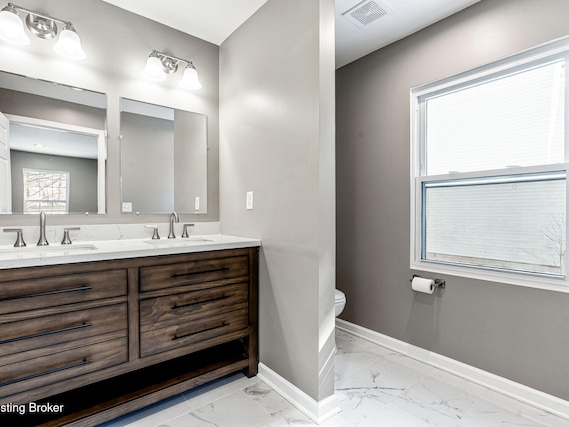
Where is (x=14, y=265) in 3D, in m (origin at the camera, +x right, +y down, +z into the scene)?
(-1.09, 0.21, 1.17)

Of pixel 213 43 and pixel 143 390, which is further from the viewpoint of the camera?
pixel 213 43

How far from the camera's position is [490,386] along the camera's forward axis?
6.17 ft

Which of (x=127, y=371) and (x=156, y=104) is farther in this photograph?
(x=156, y=104)

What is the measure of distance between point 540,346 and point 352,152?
1813mm

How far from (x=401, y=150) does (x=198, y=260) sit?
172 centimetres

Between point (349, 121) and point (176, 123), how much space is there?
1.50 meters

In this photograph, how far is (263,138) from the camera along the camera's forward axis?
1954 mm

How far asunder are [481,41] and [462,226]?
3.85 ft

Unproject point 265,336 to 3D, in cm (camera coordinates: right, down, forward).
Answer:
(-13, 80, 195)

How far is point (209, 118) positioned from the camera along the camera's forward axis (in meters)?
2.38

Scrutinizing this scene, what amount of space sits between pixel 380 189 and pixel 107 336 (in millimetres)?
2124

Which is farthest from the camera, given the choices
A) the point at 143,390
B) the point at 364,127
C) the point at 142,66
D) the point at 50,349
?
the point at 364,127

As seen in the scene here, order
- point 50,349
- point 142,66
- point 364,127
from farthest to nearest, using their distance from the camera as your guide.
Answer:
point 364,127
point 142,66
point 50,349

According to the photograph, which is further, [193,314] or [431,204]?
[431,204]

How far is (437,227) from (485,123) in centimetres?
74

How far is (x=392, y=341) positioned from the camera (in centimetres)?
240

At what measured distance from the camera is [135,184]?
80.3 inches

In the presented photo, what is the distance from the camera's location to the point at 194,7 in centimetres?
197

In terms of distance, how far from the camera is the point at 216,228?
7.91 feet

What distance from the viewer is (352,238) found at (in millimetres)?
2732

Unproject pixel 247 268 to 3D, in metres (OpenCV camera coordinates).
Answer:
(-0.24, 0.36, 1.93)

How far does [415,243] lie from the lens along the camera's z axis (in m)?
2.29
